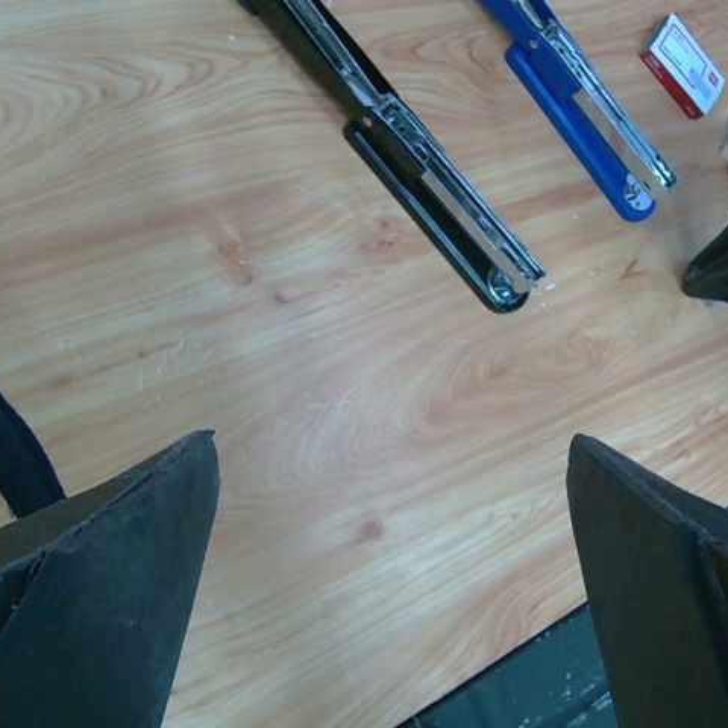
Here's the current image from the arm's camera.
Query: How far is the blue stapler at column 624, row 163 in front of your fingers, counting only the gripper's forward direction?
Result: approx. 30.8 centimeters
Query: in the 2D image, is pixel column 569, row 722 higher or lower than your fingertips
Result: lower
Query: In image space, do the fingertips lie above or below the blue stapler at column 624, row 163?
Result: below
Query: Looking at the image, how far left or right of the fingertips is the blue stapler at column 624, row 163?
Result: 15.4 centimeters right
